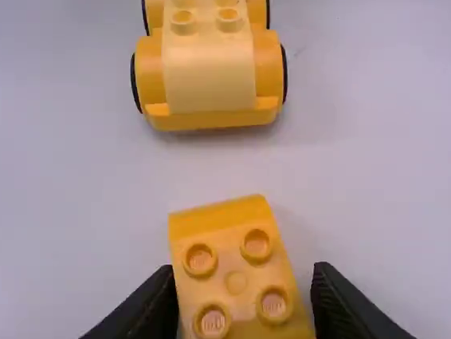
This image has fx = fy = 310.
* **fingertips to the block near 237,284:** 1 cm
